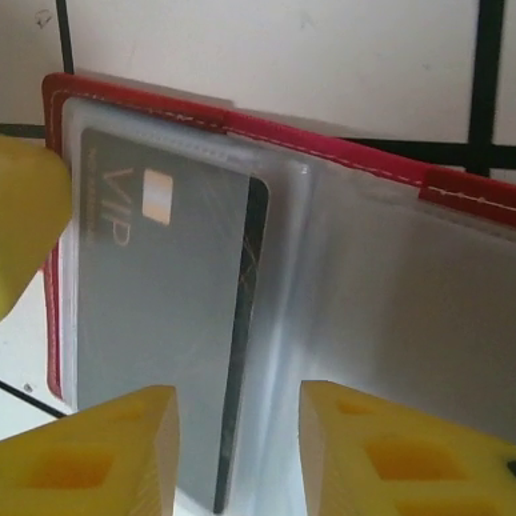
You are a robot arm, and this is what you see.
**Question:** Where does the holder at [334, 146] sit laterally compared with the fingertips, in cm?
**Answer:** right 1.8

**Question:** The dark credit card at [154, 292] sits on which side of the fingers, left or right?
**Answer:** left

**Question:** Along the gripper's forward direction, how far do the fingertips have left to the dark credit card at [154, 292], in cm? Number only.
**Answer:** 3.9

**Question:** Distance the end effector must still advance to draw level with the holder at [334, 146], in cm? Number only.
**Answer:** 2.6

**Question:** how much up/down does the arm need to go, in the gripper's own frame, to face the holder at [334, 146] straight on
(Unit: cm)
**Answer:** up 4.0

